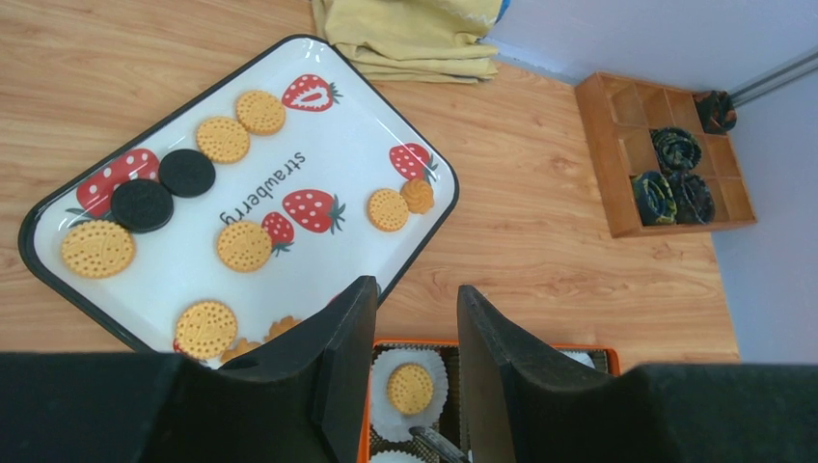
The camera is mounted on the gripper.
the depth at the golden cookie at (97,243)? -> Estimated at 0.332 m.
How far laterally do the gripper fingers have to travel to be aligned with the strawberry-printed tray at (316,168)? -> Approximately 0.110 m left.
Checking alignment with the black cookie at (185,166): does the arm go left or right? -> From what I can see, left.
